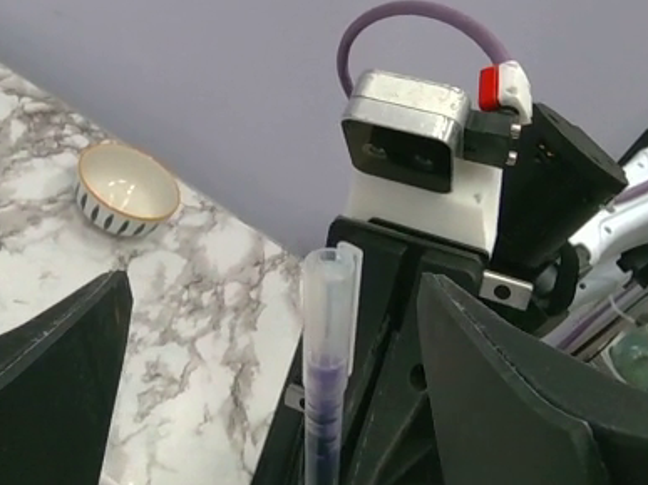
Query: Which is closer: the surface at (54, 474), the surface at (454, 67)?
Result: surface at (54, 474)
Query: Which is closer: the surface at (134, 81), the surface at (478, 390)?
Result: surface at (478, 390)
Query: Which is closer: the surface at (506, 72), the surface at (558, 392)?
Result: surface at (558, 392)
